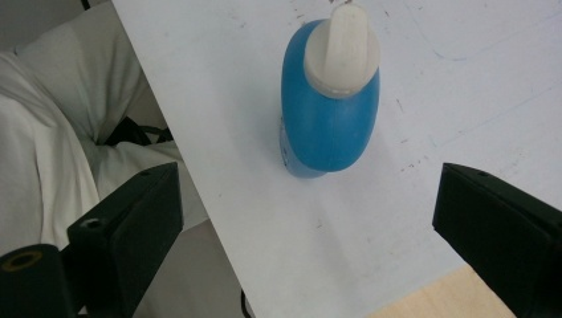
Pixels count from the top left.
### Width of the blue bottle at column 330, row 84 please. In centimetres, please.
4.9 cm

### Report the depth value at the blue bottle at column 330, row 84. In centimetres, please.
12.5 cm

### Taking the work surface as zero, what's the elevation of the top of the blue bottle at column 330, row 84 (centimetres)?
19.9 cm

